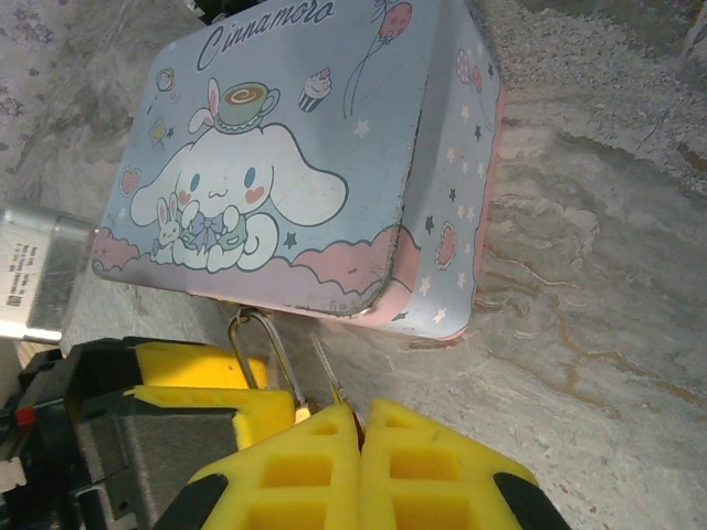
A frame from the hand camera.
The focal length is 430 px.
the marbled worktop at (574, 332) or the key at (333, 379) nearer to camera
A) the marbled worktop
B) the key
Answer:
A
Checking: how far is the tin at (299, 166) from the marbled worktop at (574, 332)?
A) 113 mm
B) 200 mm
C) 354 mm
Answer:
A
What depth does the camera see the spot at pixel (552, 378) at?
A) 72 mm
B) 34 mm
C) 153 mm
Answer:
C
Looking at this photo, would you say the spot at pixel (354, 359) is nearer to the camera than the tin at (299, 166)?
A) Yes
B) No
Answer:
B
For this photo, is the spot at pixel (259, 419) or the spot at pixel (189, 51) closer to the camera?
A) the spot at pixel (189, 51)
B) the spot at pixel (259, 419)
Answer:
B
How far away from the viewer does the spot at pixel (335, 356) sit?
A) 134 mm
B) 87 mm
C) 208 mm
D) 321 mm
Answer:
C
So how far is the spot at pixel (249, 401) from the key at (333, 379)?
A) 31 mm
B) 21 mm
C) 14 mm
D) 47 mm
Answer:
D
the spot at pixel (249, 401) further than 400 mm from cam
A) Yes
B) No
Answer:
B
